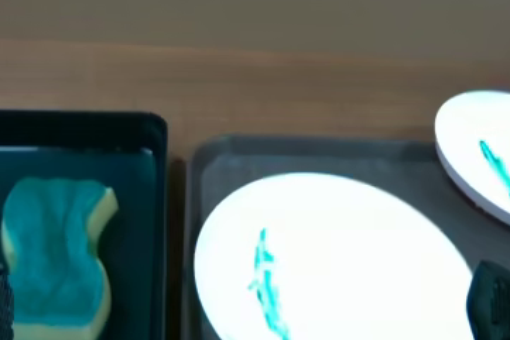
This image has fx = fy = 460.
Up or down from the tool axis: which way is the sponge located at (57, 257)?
In the gripper's own frame, the vertical direction toward the sponge located at (57, 257) is down.
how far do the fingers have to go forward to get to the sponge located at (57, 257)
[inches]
5.4 inches ahead.
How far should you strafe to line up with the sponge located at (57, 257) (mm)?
For the sponge located at (57, 257): 109 millimeters to the left.
